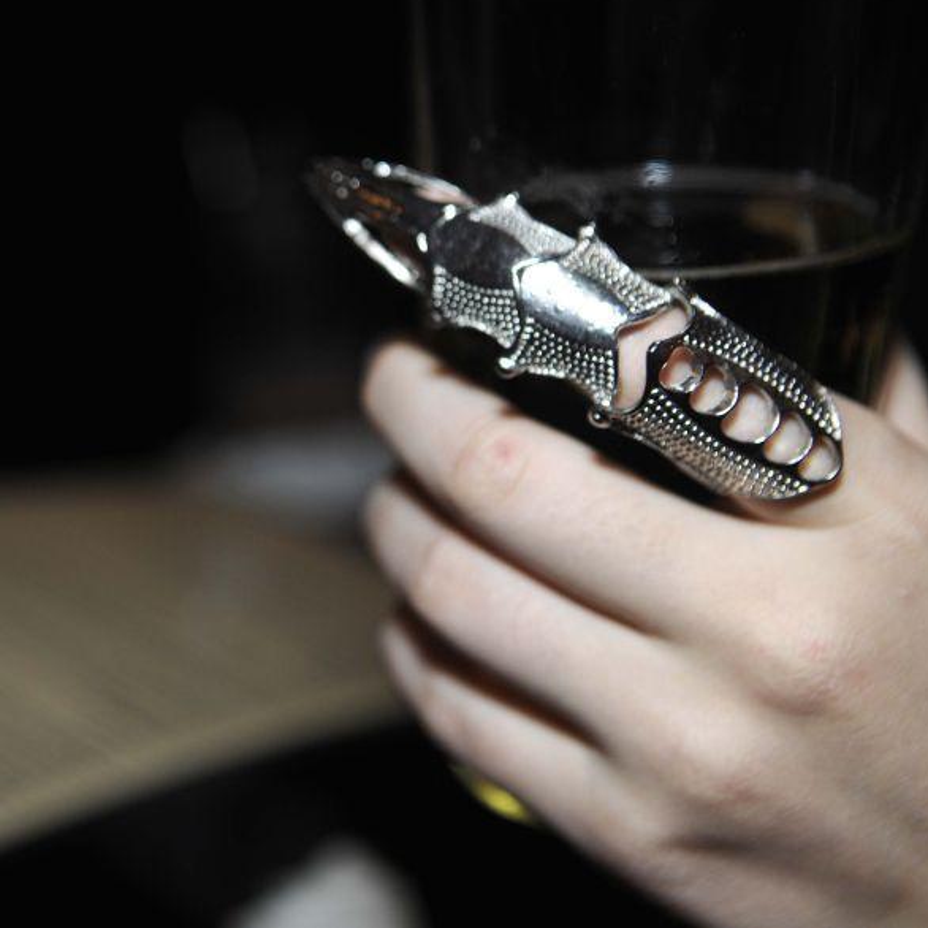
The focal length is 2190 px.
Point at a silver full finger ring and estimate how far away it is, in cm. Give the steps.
Pixel: (585, 327)
Edges: (314, 165), (836, 469)
Span in pixels = √((836 − 314)² + (469 − 165)²) = 604 px
True span ≈ 7.9 cm
Distance = focal length × true span ÷ span in pixels = 2190 × 7.9 ÷ 604 = 28.6 cm
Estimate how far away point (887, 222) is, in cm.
32.1
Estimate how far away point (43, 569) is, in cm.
44.2
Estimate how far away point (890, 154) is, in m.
0.317
